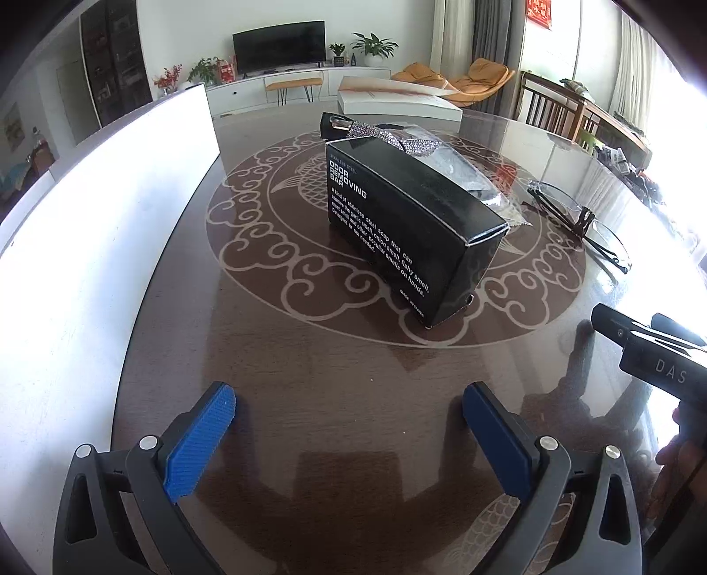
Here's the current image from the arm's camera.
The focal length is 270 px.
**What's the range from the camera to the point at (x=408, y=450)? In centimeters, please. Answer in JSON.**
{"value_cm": 10.2}

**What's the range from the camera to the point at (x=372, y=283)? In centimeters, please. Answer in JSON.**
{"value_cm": 15.3}

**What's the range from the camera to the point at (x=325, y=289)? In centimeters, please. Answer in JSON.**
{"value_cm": 15.1}

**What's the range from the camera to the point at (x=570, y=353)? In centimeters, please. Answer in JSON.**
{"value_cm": 12.3}

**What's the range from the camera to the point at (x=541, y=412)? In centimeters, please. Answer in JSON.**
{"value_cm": 10.6}

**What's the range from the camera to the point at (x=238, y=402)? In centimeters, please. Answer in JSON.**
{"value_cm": 11.4}

